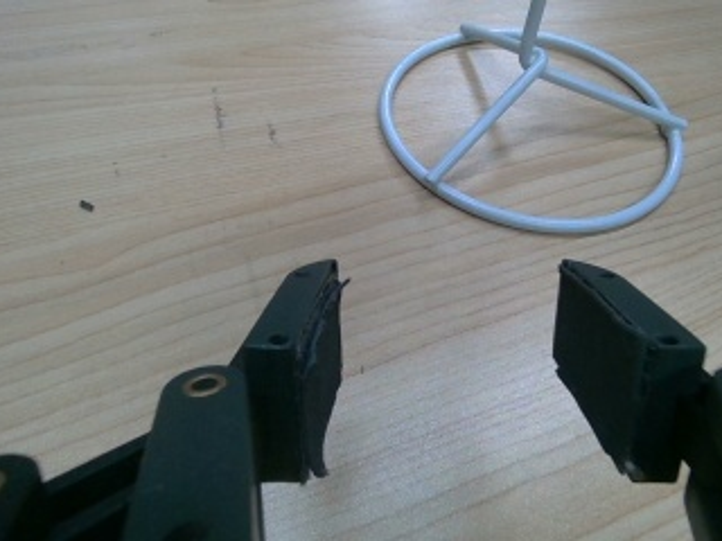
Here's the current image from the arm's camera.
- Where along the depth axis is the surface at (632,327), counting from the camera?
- 0.072 metres
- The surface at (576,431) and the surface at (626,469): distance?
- 0.072 metres
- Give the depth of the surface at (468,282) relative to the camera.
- 0.172 metres
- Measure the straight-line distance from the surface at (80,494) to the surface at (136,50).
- 0.244 metres
